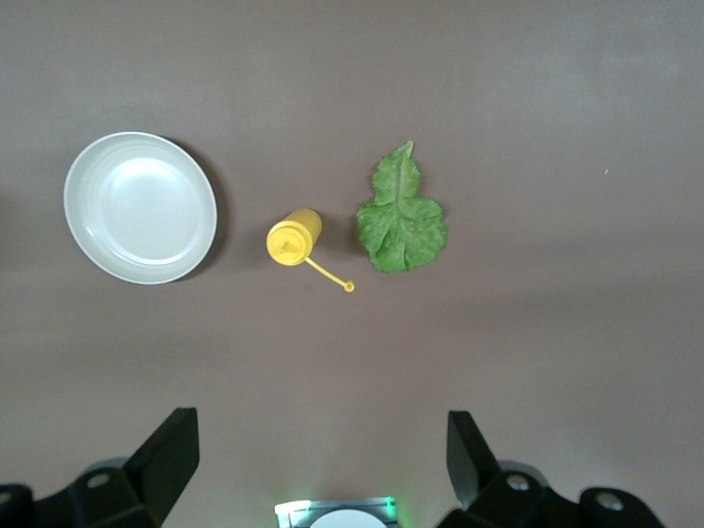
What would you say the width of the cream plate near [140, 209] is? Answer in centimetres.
19.8 centimetres, roughly.
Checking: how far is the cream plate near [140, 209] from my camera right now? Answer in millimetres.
Close to 568 millimetres.
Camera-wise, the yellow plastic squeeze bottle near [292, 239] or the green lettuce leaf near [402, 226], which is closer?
The yellow plastic squeeze bottle is closest.
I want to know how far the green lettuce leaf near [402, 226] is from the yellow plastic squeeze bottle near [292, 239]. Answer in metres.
Looks like 0.186 metres.
